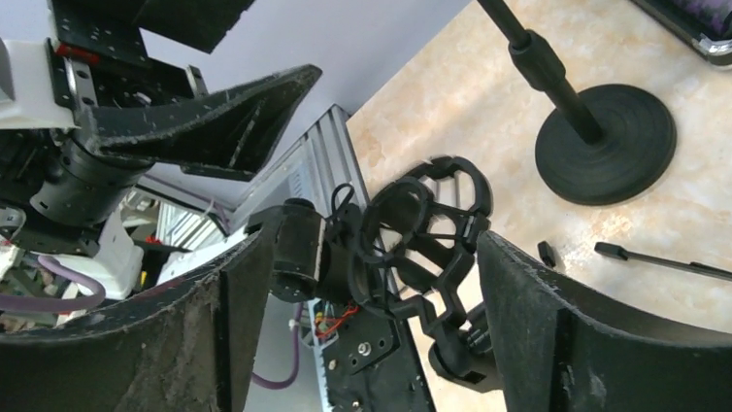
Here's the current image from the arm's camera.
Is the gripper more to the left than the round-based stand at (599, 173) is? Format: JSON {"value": true}
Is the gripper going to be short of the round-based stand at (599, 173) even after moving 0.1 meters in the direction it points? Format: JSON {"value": true}
